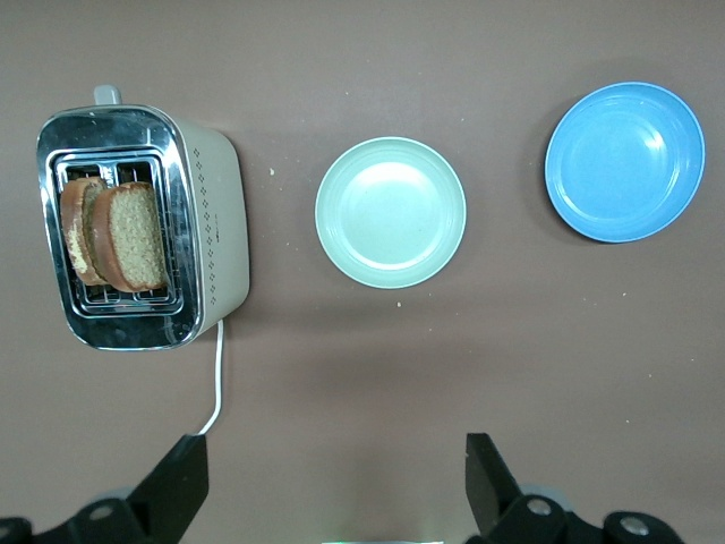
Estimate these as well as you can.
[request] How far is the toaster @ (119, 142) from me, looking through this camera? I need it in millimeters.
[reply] Estimated at 422 millimeters.
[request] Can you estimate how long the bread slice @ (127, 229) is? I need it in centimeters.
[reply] About 10.2 centimeters.
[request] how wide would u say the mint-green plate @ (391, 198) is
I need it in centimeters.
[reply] Approximately 19.7 centimeters.
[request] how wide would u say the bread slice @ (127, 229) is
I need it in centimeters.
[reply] 6.1 centimeters
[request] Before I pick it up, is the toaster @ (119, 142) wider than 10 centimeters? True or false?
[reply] true
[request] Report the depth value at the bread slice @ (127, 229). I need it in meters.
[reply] Roughly 0.413 meters.
